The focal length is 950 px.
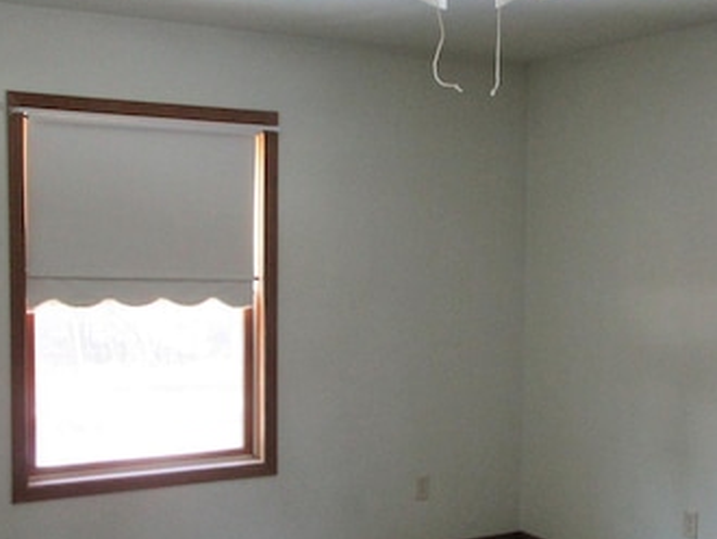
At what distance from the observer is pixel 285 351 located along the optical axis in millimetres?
4268

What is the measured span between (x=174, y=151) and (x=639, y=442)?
95.0 inches

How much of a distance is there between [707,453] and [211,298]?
7.18 feet

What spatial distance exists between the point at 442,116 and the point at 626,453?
1.82 metres

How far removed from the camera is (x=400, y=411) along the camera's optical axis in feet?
15.0

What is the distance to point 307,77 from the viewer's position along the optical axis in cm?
433

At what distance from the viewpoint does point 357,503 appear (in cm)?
444

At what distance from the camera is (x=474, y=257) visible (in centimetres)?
479

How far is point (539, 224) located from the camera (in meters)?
4.85

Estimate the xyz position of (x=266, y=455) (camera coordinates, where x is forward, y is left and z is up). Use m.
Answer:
(4.20, 0.41, -0.83)

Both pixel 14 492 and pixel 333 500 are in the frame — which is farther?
pixel 333 500

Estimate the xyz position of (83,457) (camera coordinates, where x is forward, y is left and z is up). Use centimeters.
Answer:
(392, 114, -78)

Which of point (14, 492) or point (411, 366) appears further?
point (411, 366)

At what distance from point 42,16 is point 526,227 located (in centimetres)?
252

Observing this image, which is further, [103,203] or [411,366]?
[411,366]

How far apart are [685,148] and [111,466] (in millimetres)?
2768

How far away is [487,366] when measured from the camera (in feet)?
15.8

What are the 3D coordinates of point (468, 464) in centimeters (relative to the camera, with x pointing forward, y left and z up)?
(476, -55, -98)

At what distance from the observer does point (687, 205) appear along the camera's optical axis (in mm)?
4064

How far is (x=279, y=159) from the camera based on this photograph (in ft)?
13.9

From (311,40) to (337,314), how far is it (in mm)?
1241
